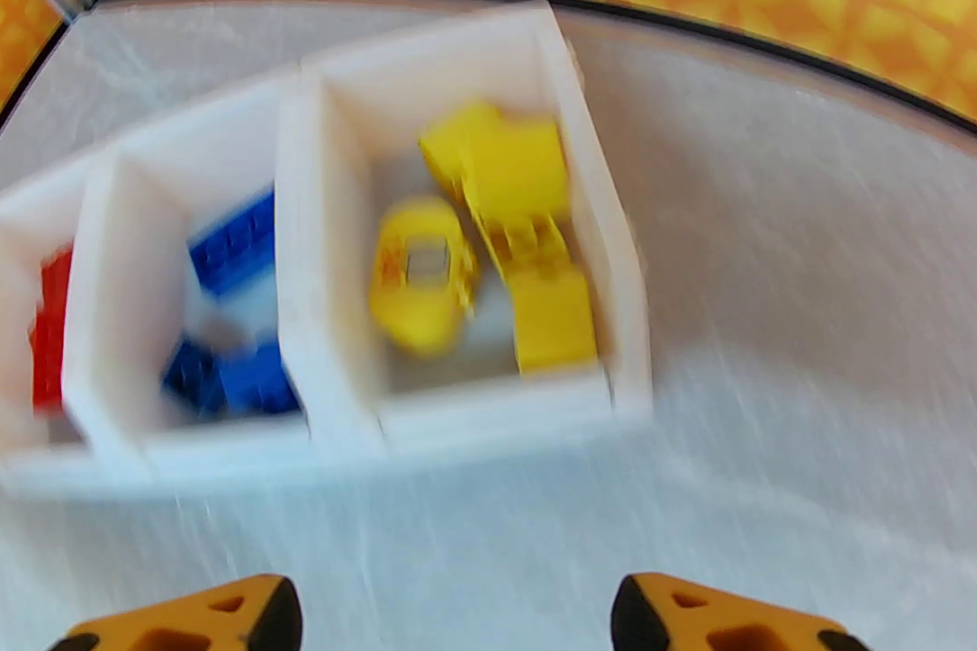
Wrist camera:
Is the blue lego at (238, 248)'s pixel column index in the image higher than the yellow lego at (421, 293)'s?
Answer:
no
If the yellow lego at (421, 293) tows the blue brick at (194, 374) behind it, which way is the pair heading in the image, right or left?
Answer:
right
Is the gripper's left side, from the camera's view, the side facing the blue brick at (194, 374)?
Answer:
yes
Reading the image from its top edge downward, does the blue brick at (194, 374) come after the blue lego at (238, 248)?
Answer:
yes
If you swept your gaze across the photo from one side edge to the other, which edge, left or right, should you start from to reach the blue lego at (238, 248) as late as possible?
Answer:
right
